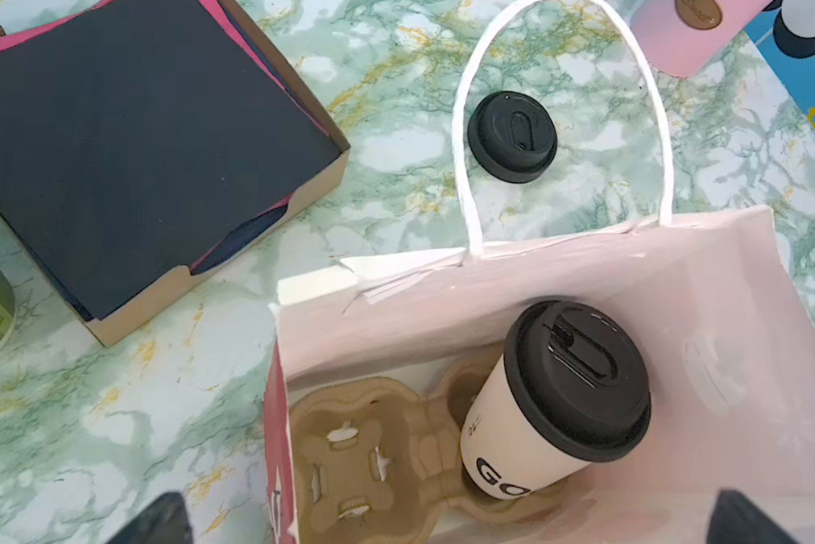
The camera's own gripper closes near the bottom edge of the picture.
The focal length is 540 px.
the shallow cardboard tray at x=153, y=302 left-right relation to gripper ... Left.
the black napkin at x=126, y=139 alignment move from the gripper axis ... Left 22 cm and down 4 cm.
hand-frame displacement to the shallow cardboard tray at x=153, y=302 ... Left 19 cm, down 13 cm and forward 24 cm.
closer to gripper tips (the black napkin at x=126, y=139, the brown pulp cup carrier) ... The brown pulp cup carrier.
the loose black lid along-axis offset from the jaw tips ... 40 cm.
